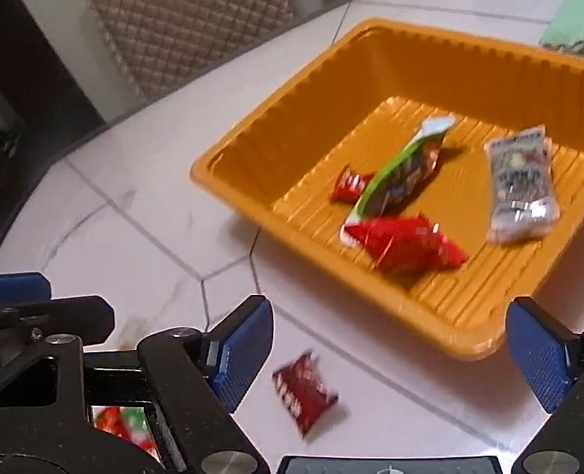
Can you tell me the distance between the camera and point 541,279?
0.772 feet

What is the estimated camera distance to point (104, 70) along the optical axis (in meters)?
1.483

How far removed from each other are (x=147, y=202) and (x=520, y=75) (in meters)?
0.372

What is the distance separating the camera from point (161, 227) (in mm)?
508

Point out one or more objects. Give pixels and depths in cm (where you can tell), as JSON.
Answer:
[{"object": "clear nut packet", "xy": [518, 190]}, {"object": "red snack packet", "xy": [305, 391], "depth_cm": 31.7}, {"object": "white-green packet", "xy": [402, 174], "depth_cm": 37.5}, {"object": "orange tray", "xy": [275, 144], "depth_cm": 43.8}]

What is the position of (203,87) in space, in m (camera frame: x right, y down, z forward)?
(-0.113, -0.181, 0.657)

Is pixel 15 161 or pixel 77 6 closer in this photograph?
pixel 77 6

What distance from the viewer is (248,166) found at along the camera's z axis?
43.0 cm

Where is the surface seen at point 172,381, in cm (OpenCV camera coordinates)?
(-1.9, 2.3, 8.3)

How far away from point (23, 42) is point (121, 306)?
9.575 ft

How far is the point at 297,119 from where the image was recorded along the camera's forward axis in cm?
44.2

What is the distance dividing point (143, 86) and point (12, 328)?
1181 millimetres

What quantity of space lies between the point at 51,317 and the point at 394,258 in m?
0.197

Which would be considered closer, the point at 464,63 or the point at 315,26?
the point at 464,63

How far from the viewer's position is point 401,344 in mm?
327

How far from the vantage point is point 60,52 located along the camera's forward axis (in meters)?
1.417

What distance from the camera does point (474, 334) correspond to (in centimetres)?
23.4

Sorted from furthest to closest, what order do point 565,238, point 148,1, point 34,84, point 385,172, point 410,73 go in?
point 34,84 → point 148,1 → point 410,73 → point 385,172 → point 565,238
